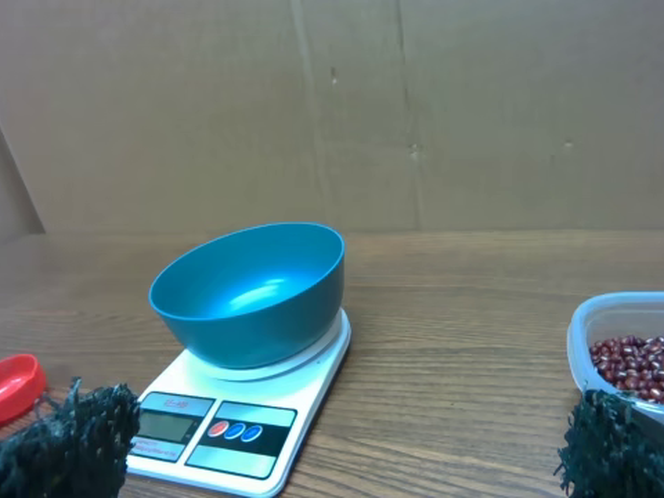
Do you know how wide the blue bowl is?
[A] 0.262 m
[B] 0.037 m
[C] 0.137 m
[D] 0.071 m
[C] 0.137 m
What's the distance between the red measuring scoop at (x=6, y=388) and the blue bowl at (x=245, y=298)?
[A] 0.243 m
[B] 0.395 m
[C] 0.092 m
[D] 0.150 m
[A] 0.243 m
